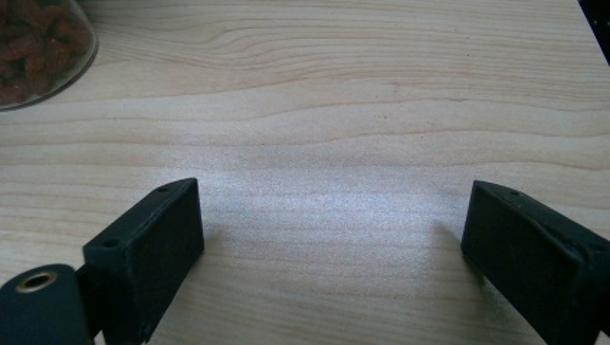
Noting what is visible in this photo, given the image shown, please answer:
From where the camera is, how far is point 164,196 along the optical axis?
2.84 inches

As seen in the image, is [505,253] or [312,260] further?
[312,260]

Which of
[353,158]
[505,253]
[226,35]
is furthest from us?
[226,35]

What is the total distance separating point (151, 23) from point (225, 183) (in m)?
0.099

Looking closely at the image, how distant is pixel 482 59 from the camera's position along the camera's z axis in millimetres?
141

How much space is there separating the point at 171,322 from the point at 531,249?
92 millimetres

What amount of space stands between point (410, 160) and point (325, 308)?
60 mm

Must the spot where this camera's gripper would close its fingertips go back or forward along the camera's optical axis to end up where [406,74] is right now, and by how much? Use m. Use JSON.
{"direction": "forward", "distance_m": 0.024}

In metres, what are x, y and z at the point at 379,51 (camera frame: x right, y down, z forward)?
(0.034, -0.056, 0.143)

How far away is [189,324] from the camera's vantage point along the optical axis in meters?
0.088

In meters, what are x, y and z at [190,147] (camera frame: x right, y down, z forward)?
(-0.043, -0.009, 0.117)

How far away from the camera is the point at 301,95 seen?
13.0cm

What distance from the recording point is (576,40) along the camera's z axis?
14.7cm

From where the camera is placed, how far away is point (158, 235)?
64mm

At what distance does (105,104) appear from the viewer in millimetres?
127

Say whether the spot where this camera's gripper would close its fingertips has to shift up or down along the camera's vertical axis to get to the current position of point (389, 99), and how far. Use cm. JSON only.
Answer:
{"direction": "up", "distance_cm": 3.6}

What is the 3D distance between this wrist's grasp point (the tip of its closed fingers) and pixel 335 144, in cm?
1.8

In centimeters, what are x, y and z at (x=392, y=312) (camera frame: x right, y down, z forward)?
(2.5, 4.1, 9.0)

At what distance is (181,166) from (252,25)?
8.2cm

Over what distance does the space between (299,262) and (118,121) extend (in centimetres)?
9.1

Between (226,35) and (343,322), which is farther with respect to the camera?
(226,35)

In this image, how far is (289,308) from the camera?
0.090 meters

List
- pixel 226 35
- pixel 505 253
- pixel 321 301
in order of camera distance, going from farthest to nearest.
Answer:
pixel 226 35 → pixel 321 301 → pixel 505 253

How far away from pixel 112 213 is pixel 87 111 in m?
0.050

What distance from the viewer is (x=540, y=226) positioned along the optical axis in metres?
0.061

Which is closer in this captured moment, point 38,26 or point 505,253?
point 505,253

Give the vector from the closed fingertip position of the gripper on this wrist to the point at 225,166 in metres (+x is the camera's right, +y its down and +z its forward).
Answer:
(-0.038, -0.009, 0.001)
